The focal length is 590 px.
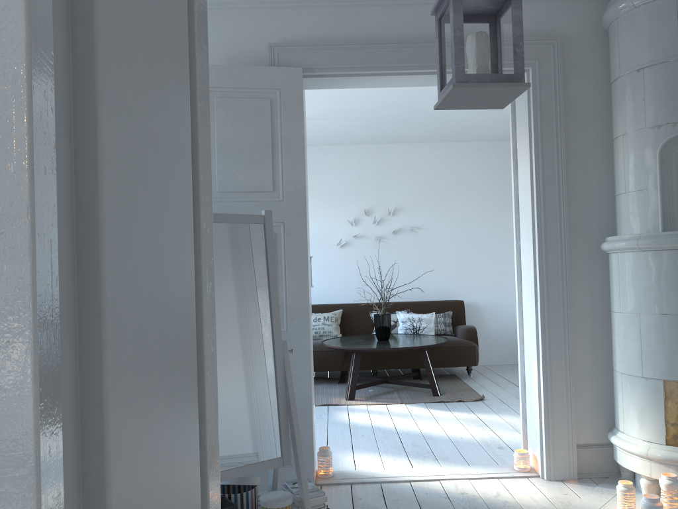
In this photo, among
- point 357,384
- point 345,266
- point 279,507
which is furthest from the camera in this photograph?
point 345,266

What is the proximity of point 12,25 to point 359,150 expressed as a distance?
7.25 meters

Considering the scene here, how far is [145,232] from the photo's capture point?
1.27ft

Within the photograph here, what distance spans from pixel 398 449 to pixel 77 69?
12.8 ft

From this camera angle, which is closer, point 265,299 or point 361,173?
point 265,299

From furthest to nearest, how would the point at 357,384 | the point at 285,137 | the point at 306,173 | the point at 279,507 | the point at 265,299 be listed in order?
the point at 357,384 → the point at 306,173 → the point at 285,137 → the point at 265,299 → the point at 279,507

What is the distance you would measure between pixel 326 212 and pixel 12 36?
7.12 m

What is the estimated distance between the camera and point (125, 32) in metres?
0.36

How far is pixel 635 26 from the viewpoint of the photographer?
2.98m

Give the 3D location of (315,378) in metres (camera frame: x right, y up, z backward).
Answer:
(-0.27, -1.29, -6.66)

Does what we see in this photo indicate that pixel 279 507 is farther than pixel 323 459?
No

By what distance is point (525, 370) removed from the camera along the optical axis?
3.55 metres

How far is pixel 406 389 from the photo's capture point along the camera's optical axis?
5.97 meters

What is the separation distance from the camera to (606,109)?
338cm

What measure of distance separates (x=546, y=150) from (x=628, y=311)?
0.99m

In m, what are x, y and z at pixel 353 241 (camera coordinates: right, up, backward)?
(0.18, 0.30, -7.33)

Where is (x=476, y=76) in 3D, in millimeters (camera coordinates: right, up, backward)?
(393, 539, -1678)

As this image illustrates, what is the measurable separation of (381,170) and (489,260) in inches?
69.1

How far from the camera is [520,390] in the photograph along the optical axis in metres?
3.61

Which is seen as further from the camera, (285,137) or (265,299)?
(285,137)

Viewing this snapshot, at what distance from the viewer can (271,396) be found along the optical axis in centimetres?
258

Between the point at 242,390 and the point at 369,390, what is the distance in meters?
3.64

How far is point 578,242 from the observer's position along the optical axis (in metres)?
3.37
